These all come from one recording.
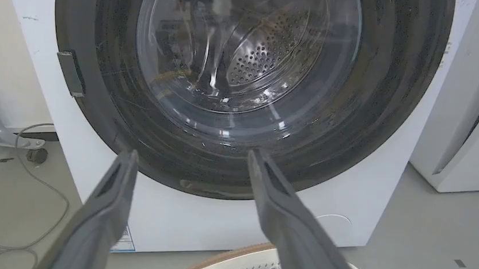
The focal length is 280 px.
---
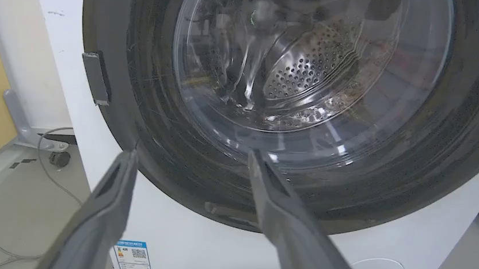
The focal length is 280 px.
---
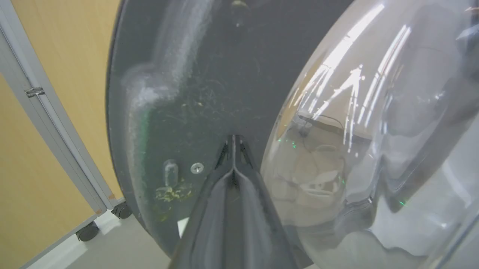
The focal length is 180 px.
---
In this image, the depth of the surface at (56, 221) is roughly 50.7 centimetres.
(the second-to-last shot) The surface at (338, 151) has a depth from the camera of 41.0 centimetres.
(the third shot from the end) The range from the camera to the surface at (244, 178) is 46.5 centimetres.
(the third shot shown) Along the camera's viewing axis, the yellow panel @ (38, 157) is 41.6 centimetres out.
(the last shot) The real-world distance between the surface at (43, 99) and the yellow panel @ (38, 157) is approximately 14.7 centimetres.
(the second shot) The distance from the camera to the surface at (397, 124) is 38.6 centimetres.
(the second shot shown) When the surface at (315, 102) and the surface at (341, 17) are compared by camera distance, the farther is the surface at (315, 102).
